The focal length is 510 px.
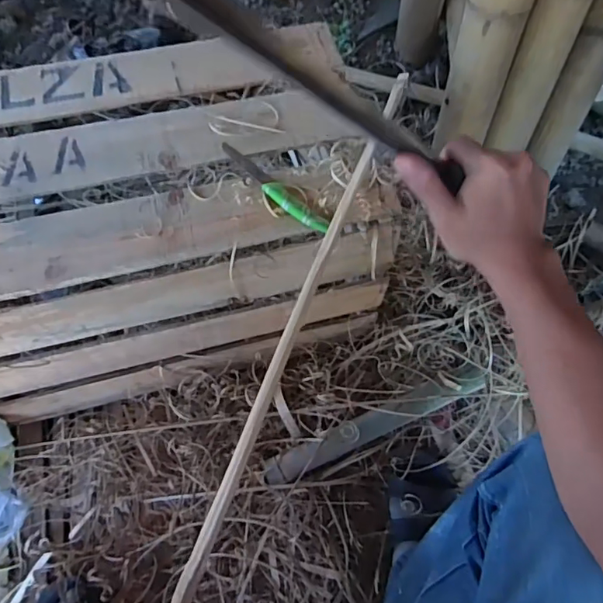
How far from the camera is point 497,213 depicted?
1.227 ft

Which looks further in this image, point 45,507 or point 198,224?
point 45,507

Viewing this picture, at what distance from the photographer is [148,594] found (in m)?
0.686

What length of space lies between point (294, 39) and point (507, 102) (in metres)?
0.350

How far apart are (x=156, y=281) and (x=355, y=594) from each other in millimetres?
505

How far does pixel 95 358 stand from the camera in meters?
0.683

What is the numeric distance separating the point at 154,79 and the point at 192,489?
56.4 cm

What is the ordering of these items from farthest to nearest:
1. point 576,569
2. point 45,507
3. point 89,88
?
point 45,507 → point 89,88 → point 576,569

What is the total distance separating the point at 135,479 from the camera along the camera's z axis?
760 mm

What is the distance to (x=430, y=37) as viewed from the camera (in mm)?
1193

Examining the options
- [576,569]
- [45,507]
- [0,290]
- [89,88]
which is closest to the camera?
[576,569]

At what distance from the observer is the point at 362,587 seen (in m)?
0.708

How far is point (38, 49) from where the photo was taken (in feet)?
3.948

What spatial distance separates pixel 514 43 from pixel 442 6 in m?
0.511

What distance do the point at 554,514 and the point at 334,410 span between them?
39.3 centimetres

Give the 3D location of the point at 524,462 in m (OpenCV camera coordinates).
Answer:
(0.181, 0.132, 0.415)

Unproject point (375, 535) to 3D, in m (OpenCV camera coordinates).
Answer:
(0.108, 0.346, 0.749)

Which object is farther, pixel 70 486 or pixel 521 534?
pixel 70 486

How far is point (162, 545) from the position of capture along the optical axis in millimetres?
714

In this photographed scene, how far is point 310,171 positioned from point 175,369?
366 millimetres

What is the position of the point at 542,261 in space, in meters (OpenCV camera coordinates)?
(0.178, -0.029, 0.381)

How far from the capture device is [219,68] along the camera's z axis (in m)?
0.677

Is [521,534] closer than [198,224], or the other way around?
[521,534]
